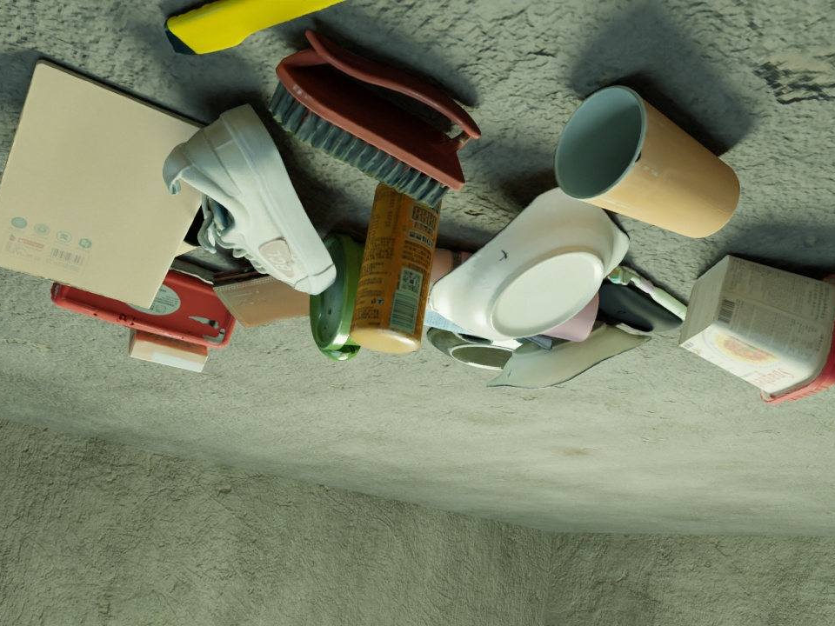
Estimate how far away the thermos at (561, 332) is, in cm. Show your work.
Opposite edges: (431, 277), (598, 309)
True size across the view ≈ 16.9 cm
Size in the image = √((598 - 431)² + (309 - 277)²) = 170 px
Focal length ≈ 800 px
Depth = focal length × true size / size in the image = 800 × 16.9 / 170 = 79.5 cm
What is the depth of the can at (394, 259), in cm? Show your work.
Opposite edges: (407, 195), (382, 352)
True size across the view ≈ 13.2 cm
Size in the image = √((407 - 382)² + (352 - 195)²) = 159 px
Depth = focal length × true size / size in the image = 800 × 13.2 / 159 = 66.4 cm
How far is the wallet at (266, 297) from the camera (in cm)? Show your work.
Opposite edges: (225, 308), (308, 294)
True size across the view ≈ 9.6 cm
Size in the image = √((308 - 225)² + (308 - 294)²) = 84 px
Depth = focal length × true size / size in the image = 800 × 9.6 / 84 = 91.4 cm
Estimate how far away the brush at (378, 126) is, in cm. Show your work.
Opposite edges: (275, 71), (460, 165)
True size across the view ≈ 14.2 cm
Size in the image = √((460 - 275)² + (165 - 71)²) = 208 px
Depth = focal length × true size / size in the image = 800 × 14.2 / 208 = 54.6 cm
